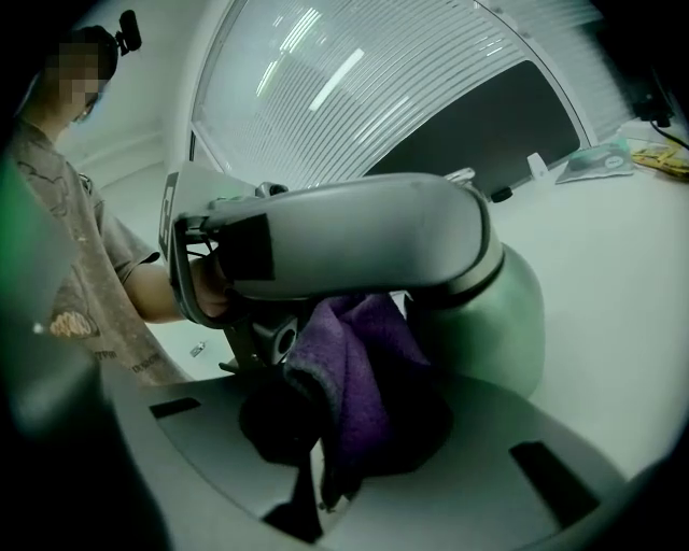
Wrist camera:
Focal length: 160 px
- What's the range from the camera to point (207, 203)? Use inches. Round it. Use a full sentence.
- The depth of point (207, 203) is 3 inches.
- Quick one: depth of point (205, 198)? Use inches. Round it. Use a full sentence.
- Along the camera's viewing axis, point (205, 198) is 3 inches out.
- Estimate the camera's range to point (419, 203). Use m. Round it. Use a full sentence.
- Measured from the camera, point (419, 203) is 0.04 metres away.
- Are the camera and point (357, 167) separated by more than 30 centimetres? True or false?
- true
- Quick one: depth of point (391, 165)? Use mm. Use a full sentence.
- The z-distance from the camera to point (391, 165) is 386 millimetres.
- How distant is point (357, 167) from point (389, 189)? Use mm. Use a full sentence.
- The distance separating point (389, 189) and point (357, 167) is roughly 546 millimetres.
